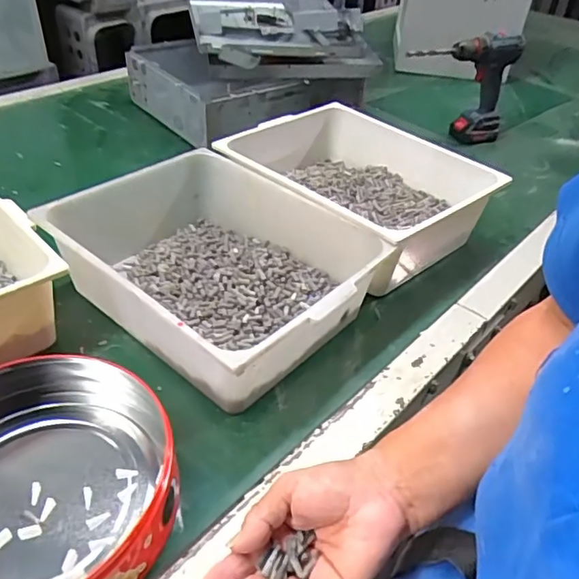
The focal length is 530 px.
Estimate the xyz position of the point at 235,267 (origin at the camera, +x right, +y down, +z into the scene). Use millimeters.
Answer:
(-73, -30, 720)

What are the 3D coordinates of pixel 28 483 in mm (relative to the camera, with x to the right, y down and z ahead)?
(-240, 179, 492)

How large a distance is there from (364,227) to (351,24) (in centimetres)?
65.2

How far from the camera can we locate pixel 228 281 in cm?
70.4

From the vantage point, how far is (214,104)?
0.958 metres

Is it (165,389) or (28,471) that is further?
(165,389)

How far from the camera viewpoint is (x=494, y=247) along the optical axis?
2.751 ft

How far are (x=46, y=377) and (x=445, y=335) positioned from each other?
46.9 centimetres

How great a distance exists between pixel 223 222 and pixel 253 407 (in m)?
0.335

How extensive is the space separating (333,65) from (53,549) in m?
0.931

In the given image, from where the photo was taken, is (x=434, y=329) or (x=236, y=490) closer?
(x=236, y=490)

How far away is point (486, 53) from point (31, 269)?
89.7 cm

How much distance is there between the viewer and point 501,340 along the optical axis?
15.09 inches

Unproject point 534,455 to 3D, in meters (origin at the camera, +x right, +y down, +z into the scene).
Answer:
(0.100, 0.068, 0.219)

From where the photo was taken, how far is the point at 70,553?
0.451 m

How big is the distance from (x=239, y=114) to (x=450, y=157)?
0.406 meters

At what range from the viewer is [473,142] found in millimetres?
1143

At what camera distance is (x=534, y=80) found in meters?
1.541

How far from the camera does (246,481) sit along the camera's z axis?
0.510 metres

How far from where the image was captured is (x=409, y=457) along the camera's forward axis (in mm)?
336

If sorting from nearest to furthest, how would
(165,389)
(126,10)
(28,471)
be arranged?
1. (28,471)
2. (165,389)
3. (126,10)

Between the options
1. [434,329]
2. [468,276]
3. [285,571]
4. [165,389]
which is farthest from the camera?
[468,276]
